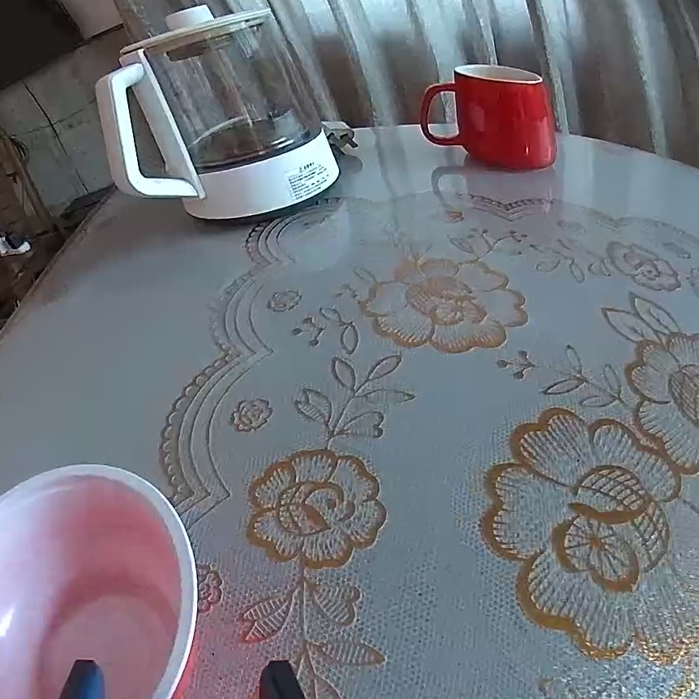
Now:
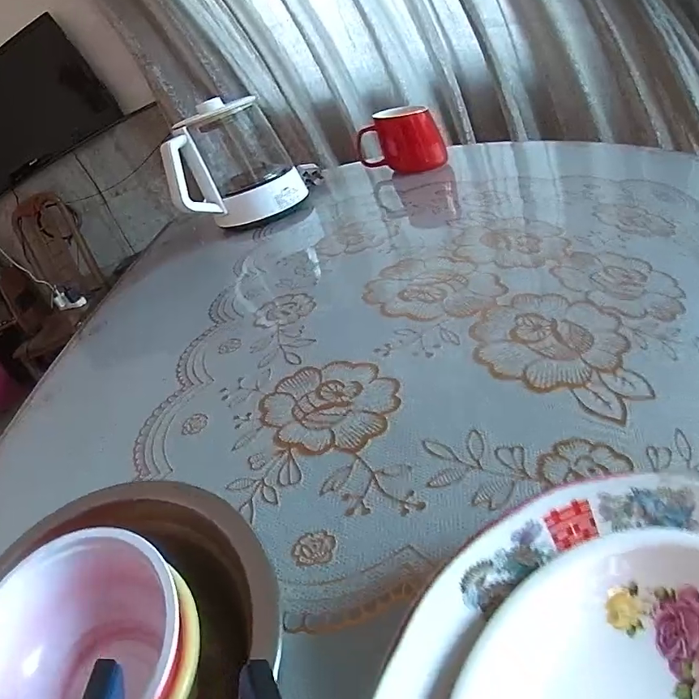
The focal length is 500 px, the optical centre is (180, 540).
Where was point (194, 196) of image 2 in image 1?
[148, 166]
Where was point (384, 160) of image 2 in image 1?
[459, 137]
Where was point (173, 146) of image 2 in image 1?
[119, 82]
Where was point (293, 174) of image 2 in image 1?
[321, 142]
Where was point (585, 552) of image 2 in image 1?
out of view
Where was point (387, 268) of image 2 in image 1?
[522, 428]
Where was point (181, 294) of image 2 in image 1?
[114, 362]
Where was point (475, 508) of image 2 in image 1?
out of view
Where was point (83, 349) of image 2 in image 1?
out of view
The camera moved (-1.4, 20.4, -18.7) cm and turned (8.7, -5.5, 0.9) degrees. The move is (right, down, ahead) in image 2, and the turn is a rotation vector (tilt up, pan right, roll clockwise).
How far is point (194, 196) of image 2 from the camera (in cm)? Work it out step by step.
Match in image 1: (148, 166)
Lens distortion: too large to triangulate
Depth by eye ≈ 51.9 cm
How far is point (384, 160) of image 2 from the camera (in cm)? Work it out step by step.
Match in image 1: (459, 137)
Lens distortion: too large to triangulate
Depth by eye ≈ 47.7 cm
